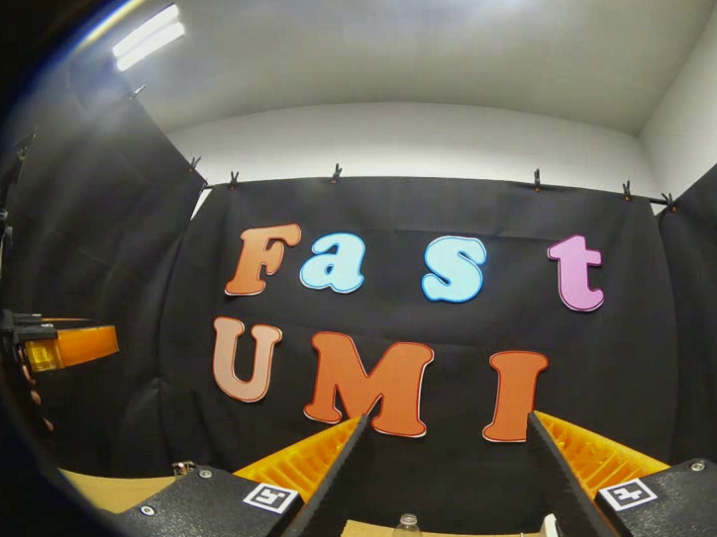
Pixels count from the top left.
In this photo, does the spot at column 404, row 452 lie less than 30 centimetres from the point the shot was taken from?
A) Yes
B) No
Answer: B) No
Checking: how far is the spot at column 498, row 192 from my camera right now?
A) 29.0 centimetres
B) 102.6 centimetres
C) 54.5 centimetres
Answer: B) 102.6 centimetres
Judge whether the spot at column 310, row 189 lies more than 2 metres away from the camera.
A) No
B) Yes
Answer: A) No
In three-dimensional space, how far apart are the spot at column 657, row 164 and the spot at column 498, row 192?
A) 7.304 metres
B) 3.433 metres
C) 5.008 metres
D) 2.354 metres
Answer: D) 2.354 metres
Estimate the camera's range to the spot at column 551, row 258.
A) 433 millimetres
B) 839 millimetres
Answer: B) 839 millimetres
